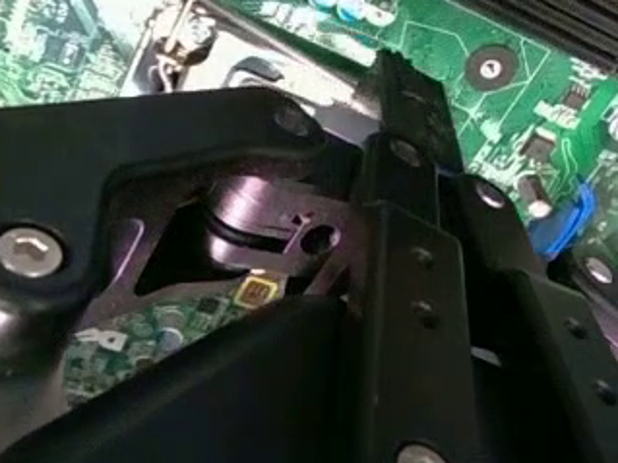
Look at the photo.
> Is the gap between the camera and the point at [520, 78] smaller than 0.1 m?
no
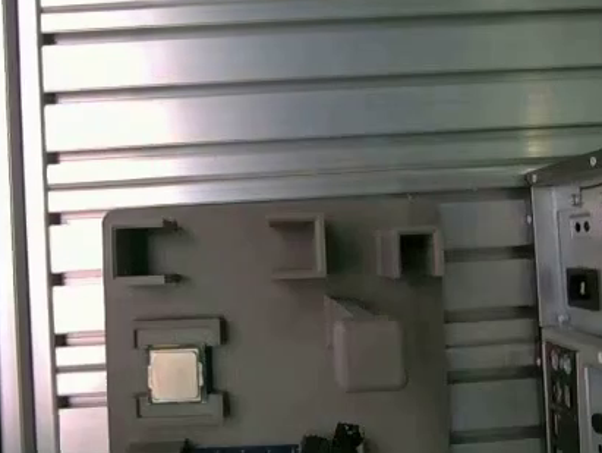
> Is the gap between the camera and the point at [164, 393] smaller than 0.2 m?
no
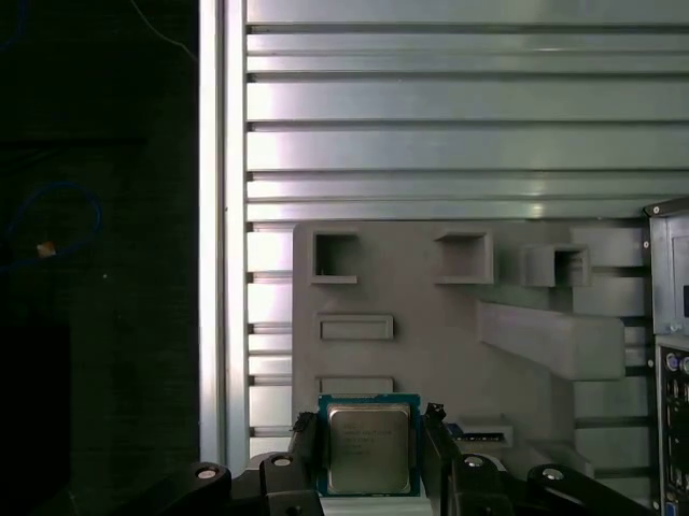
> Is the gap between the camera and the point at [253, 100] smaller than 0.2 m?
no
